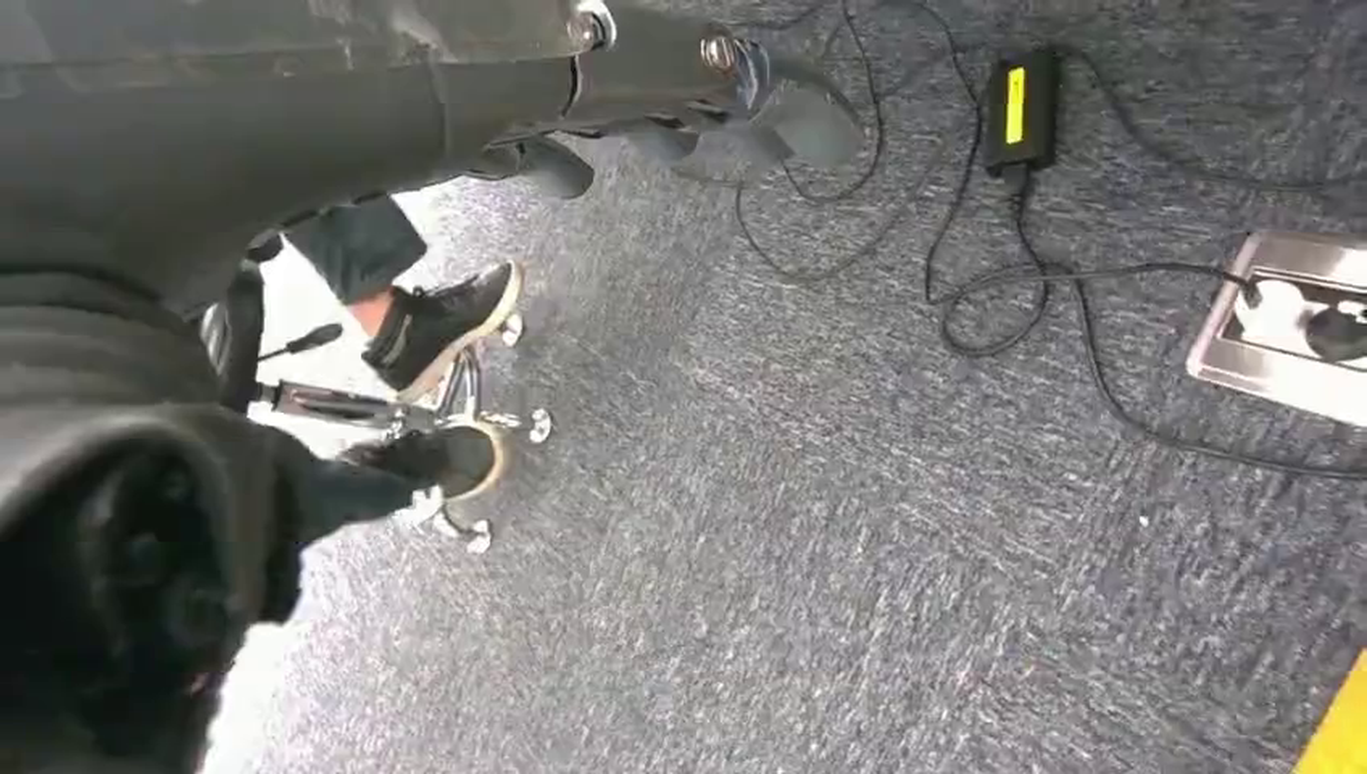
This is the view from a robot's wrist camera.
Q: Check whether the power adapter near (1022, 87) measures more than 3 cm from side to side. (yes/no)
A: yes
